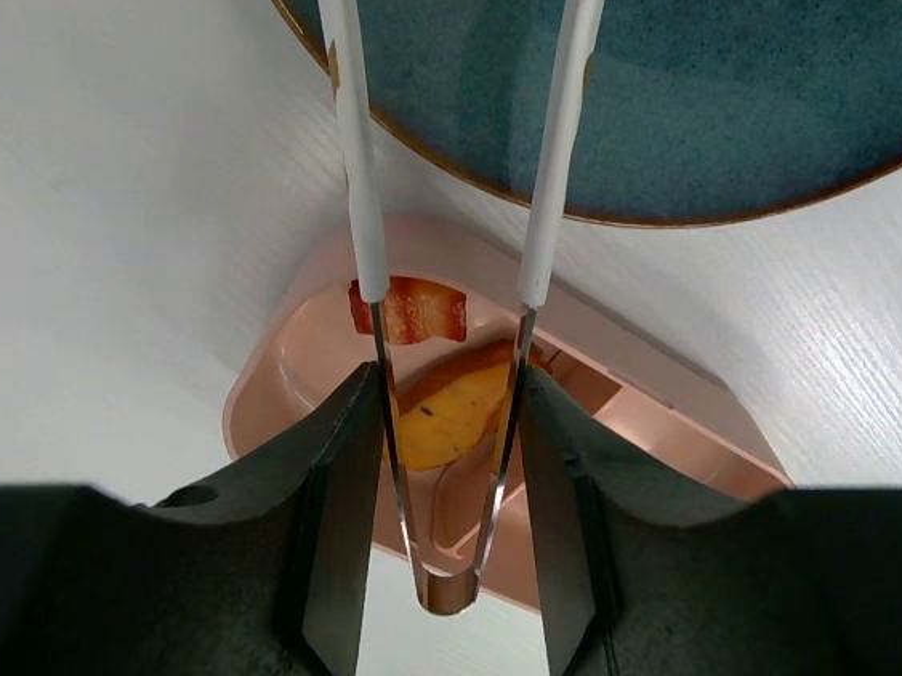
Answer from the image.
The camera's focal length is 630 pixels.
Q1. Relative to where the hand is now, is the teal plate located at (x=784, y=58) left or right?
A1. Right.

